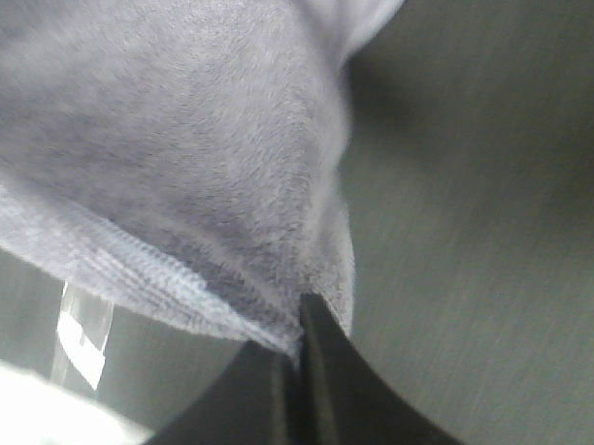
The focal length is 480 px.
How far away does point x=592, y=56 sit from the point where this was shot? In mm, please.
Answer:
270
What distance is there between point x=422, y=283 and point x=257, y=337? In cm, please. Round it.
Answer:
24
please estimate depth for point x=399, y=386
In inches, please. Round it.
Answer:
13
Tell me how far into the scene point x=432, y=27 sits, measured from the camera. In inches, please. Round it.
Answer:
11
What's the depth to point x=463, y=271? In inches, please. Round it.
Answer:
12
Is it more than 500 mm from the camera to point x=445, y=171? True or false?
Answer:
false
